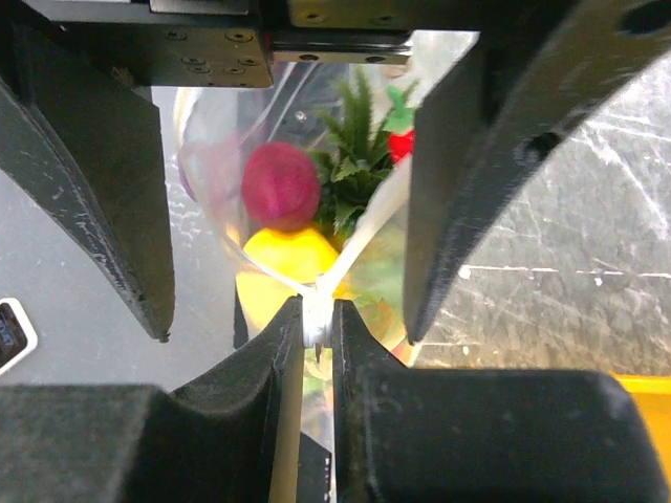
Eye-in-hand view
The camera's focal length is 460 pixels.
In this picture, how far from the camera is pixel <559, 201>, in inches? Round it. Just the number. 17
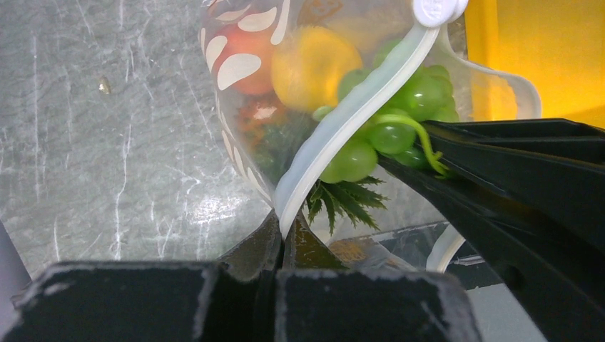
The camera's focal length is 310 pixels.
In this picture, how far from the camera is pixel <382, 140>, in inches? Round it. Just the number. 5
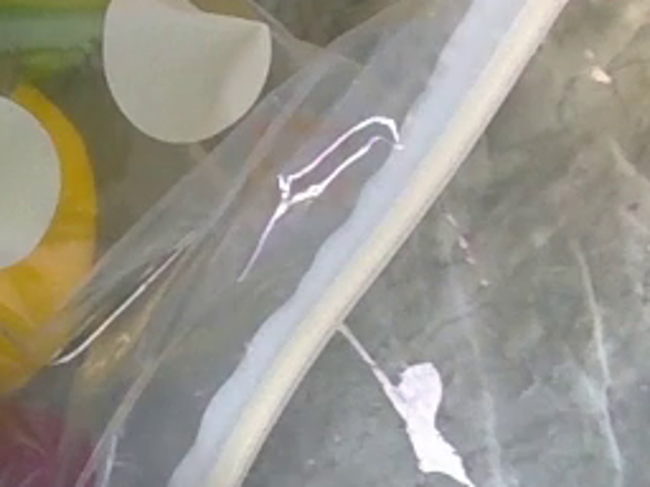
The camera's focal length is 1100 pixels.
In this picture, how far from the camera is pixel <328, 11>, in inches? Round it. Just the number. 11
